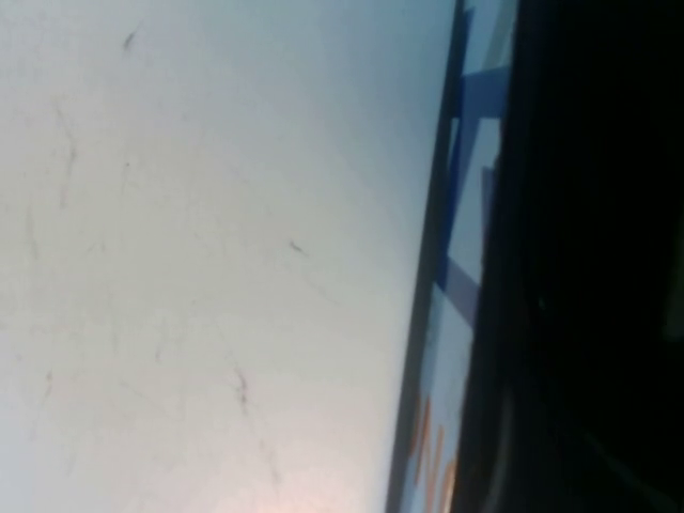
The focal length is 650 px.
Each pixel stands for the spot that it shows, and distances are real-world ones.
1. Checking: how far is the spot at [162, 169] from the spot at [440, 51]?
60 millimeters.
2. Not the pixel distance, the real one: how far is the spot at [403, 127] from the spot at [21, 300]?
86 millimeters.
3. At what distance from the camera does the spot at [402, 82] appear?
128 millimeters.
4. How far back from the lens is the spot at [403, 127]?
130 millimeters.
